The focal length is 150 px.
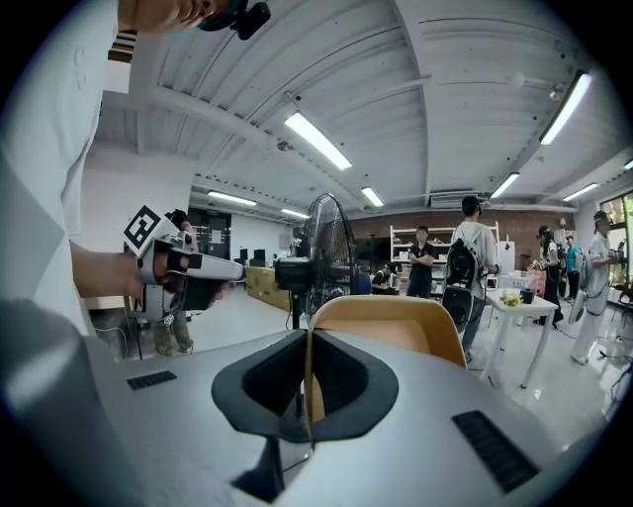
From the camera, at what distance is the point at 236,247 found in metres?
4.683

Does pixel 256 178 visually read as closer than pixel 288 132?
No

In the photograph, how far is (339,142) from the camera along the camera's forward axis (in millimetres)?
2070

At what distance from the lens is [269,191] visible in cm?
397.6

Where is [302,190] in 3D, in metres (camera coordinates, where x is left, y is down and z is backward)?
(0.386, -1.760, -3.941)

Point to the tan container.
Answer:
(395, 336)

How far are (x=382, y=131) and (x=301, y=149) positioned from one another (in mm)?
1354

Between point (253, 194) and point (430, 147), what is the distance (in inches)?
164.88

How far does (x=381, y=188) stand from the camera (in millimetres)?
3523

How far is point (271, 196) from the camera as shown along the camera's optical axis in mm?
4293

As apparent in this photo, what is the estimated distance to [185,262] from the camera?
0.504 ft

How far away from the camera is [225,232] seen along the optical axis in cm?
458.3

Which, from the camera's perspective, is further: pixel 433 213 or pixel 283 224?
pixel 283 224

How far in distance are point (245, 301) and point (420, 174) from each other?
5075 mm

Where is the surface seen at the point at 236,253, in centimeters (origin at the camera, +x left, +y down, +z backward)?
(264.8, -5.0, -468.1)

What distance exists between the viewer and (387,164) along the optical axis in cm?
253.6

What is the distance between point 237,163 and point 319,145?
204.9 cm

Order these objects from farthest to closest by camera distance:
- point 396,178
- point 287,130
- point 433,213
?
point 433,213, point 396,178, point 287,130
